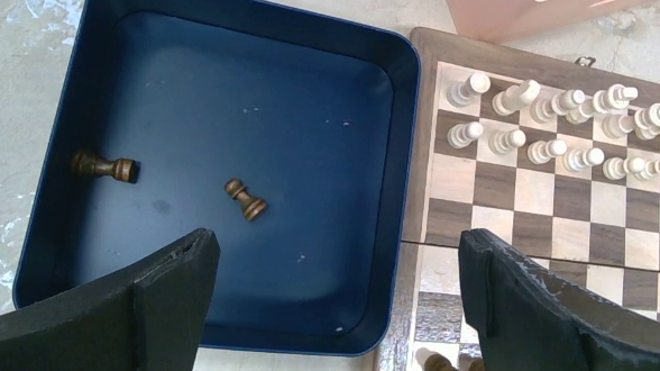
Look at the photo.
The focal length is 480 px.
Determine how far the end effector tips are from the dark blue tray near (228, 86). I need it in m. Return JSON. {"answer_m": 0.192}
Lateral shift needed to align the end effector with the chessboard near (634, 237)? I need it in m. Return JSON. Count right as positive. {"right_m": 0.199}
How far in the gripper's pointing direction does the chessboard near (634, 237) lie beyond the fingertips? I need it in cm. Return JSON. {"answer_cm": 11.0}
